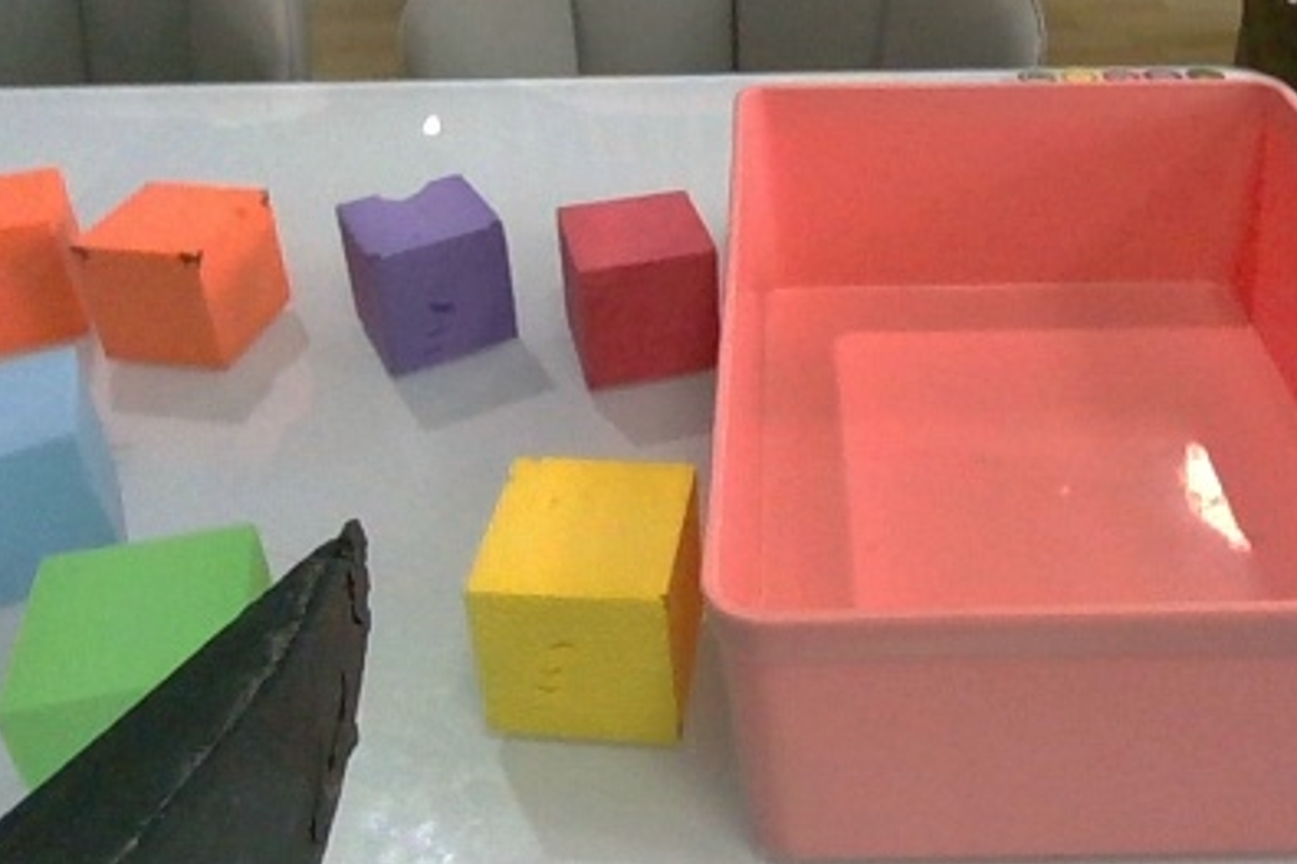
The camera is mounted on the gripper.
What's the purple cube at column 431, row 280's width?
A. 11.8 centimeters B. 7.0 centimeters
B
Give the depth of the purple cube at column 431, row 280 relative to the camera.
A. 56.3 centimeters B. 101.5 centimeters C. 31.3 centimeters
A
